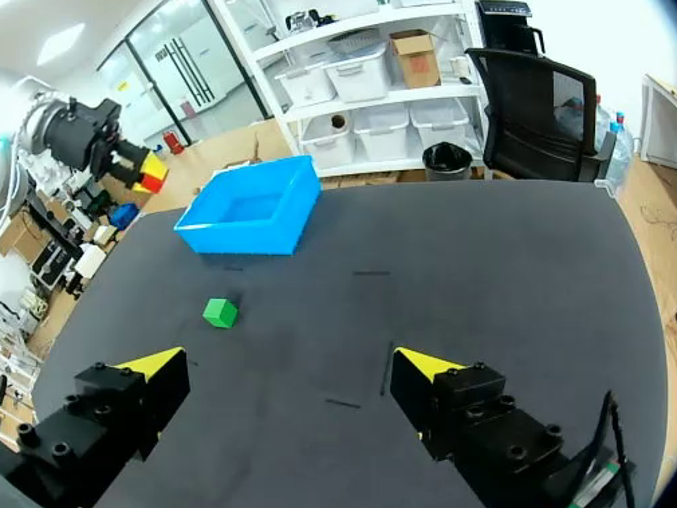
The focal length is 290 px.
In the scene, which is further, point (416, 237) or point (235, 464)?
point (416, 237)

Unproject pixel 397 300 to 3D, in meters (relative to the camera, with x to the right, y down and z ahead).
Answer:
(0.067, 0.052, 0.312)

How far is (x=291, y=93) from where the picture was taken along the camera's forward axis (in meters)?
1.36

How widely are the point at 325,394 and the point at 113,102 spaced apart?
1.537 ft

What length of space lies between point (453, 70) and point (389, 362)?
55.77 inches

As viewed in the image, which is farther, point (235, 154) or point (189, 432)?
point (235, 154)

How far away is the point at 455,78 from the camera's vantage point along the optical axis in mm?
1134

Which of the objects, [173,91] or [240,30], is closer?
[240,30]

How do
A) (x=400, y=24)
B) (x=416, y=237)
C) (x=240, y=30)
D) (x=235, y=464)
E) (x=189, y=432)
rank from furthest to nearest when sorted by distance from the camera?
(x=400, y=24) → (x=240, y=30) → (x=416, y=237) → (x=189, y=432) → (x=235, y=464)

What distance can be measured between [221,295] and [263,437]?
227mm

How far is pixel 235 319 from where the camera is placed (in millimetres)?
358

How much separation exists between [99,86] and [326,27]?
4714mm

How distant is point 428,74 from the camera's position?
43.00 inches

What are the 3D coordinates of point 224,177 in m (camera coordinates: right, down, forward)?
(-0.229, -0.158, 0.531)

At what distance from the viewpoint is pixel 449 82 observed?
3.695 feet

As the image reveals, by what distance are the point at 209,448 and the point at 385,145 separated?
4.984 feet

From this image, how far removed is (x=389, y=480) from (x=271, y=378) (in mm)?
170

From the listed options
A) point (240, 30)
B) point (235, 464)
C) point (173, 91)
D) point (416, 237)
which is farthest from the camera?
point (173, 91)

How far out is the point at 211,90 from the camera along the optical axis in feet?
10.05

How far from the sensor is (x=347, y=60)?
3.500 feet

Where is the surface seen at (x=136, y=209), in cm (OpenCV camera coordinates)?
(-227.1, -51.4, 259.6)

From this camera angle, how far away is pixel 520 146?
0.84 meters

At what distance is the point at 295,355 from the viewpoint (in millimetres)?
301
